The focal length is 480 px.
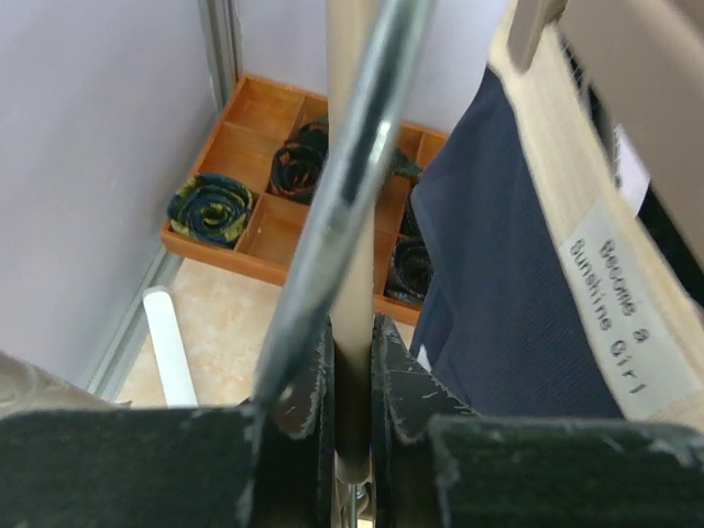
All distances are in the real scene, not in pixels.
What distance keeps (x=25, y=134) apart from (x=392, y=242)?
36.9 centimetres

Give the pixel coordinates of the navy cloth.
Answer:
[510, 276]

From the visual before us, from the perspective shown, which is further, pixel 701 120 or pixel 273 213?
pixel 273 213

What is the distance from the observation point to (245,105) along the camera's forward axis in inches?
25.43

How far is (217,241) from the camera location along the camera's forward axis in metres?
0.533

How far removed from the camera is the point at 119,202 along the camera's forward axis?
0.484m

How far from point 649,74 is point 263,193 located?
0.476 metres

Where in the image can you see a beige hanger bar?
[353,297]

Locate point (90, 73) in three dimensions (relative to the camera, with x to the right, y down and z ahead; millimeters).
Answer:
(-213, -156, 387)

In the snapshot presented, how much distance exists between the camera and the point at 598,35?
146 mm

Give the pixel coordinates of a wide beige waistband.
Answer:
(598, 253)

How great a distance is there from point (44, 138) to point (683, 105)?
398 millimetres

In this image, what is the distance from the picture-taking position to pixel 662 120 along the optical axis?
0.127 metres

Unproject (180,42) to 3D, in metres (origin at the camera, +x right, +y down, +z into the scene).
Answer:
(-0.185, -0.240, 0.512)

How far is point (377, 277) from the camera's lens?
562 millimetres

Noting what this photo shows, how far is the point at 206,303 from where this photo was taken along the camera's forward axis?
553 mm

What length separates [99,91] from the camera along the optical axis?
40.4cm

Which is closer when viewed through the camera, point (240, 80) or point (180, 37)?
point (180, 37)

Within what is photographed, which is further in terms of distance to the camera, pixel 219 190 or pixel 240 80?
pixel 240 80
